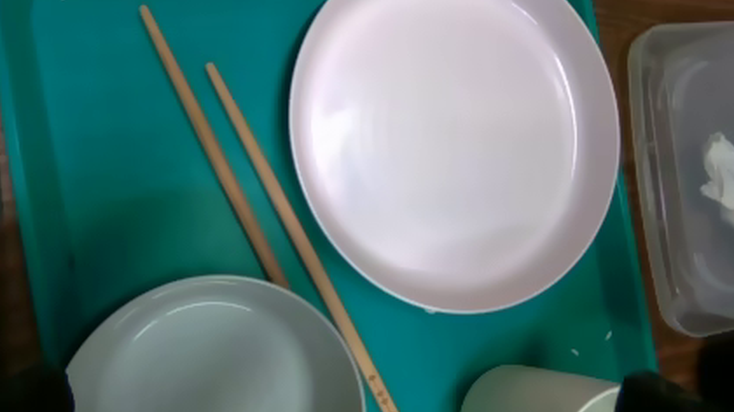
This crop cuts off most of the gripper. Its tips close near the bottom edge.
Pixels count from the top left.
lateral gap from the fingertips to the plate seen at (455,126) (m; positive means right): +0.058
